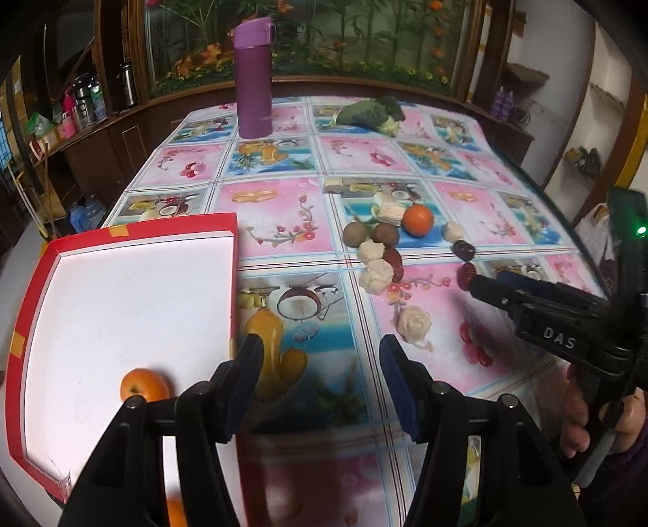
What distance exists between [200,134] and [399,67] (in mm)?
1234

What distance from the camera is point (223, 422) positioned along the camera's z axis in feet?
0.211

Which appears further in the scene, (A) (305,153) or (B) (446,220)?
(A) (305,153)

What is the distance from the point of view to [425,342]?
0.590ft

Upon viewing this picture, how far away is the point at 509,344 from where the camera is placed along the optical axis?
0.177 metres

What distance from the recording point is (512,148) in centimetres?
112.1

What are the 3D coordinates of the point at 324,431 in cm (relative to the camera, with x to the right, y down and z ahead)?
(0.2, 10.1, 13.7)

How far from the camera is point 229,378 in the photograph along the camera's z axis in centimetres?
8.2

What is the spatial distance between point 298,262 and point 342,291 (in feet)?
0.158

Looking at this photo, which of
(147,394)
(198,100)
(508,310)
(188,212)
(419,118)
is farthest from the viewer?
(198,100)

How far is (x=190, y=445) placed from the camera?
0.157 feet

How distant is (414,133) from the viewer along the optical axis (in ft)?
1.516

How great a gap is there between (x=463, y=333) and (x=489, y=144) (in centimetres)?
63.8

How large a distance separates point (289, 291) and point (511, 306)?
17.0 centimetres

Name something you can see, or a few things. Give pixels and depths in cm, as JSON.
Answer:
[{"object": "red box", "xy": [134, 308], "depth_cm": 16.8}, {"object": "purple flask", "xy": [254, 77], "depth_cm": 29.8}, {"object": "leafy green vegetable", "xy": [371, 114], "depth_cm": 41.1}]

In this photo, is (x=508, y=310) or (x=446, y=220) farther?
(x=446, y=220)

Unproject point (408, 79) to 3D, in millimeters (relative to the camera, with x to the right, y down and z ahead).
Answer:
(487, -1085, 1014)

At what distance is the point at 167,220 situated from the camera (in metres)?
0.203
